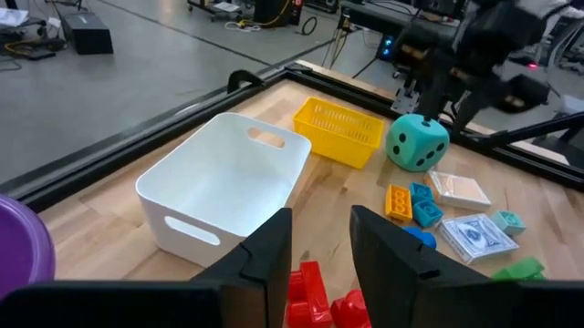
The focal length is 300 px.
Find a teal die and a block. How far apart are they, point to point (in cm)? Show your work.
Teal die: pixel (418, 138), depth ≈ 50.6 cm
Block: pixel (398, 199), depth ≈ 43.9 cm
Offset in the image plane ≈ 11.4 cm
Depth offset = 50.6 - 43.9 = 6.7 cm
Distance = √(offset in the image plane² + depth offset²) = √(11.4² + 6.7²) = 13.2 cm
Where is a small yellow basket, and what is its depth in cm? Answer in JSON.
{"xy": [333, 136], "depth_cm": 48.8}
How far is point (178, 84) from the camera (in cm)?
270.3
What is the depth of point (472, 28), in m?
0.344
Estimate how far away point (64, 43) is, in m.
2.860
